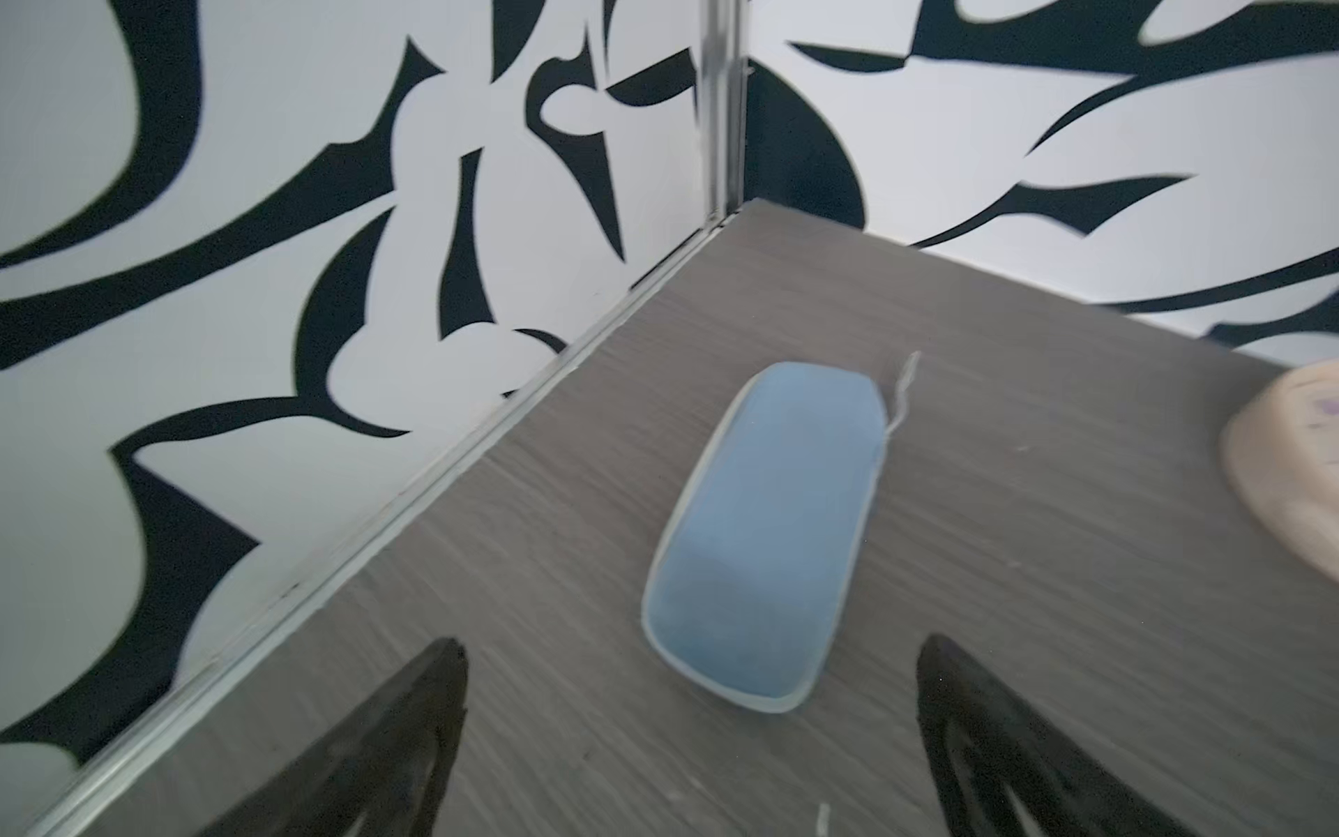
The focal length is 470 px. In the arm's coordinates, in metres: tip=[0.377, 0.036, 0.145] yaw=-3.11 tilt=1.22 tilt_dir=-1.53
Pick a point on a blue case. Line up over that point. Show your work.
Blue case: at (768, 538)
Going straight down, the gripper lands at: (681, 777)
Error right in the image ≈ 0.040 m
Error up in the image ≈ 0.075 m
Image right, in the arm's axes = (cos(yaw), sin(yaw)) = (cos(-3.11), sin(-3.11)) = (-1.000, -0.032)
Image up, in the arm's axes = (-sin(yaw), cos(yaw)) = (0.032, -1.000)
Move = error right × image right + error up × image up = 0.040 × (-1.000, -0.032) + 0.075 × (0.032, -1.000) = (-0.038, -0.076) m
Target = tip + move = (0.377, 0.036) + (-0.038, -0.076) = (0.339, -0.040) m
Length of the move = √((-0.038)² + (-0.076)²) = 0.085 m
Lined up before moving (within 0.02 m)? 0.085 ≥ 0.02, so no
